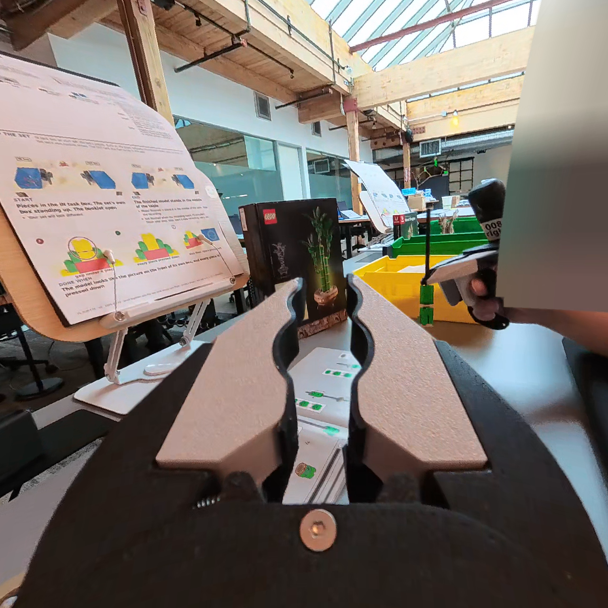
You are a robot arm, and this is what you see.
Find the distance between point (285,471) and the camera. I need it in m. The depth is 0.305 meters.
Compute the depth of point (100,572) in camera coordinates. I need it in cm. Maybe 4.8 centimeters.
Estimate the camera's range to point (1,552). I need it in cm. Somewhere near 27.7 centimeters.
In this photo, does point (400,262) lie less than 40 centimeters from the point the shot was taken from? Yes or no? No
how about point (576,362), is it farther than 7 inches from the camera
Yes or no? Yes
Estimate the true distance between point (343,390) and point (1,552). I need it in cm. 34.9 centimeters
